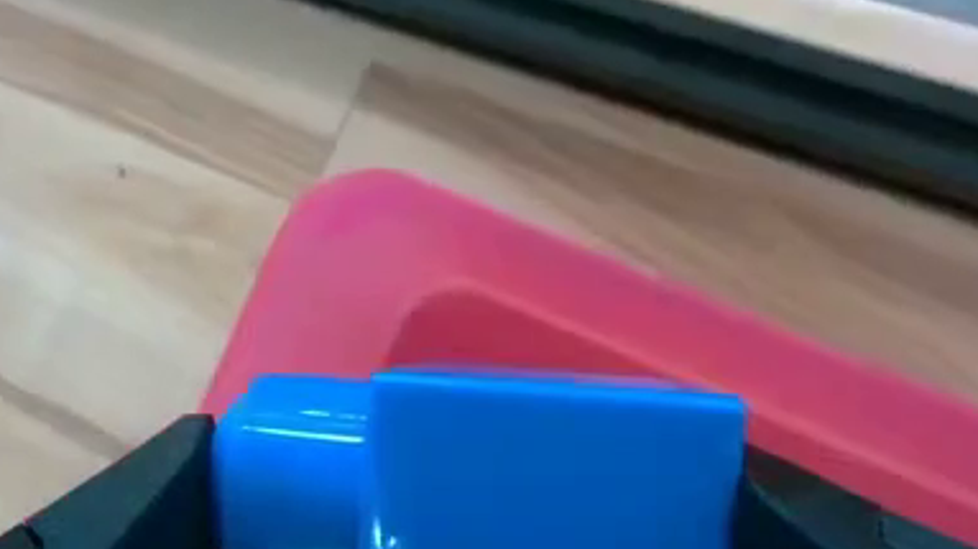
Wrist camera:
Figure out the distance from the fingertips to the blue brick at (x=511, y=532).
0.024 meters.
